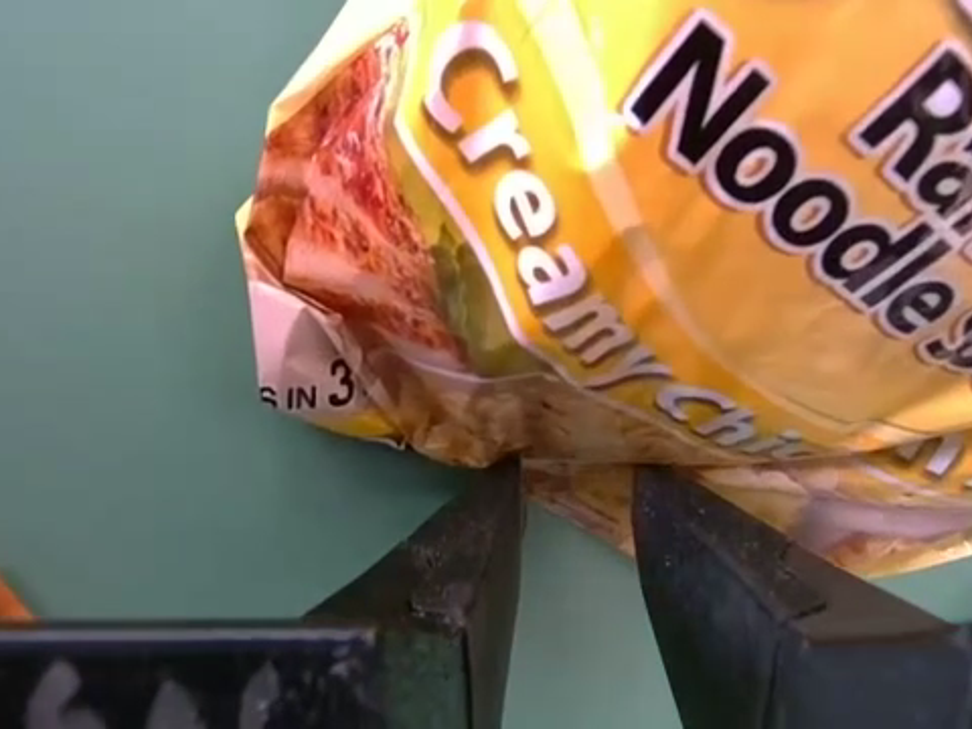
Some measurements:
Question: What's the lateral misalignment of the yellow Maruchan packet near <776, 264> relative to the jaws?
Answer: With respect to the gripper tips, the lateral displacement of the yellow Maruchan packet near <776, 264> is 13 mm right.

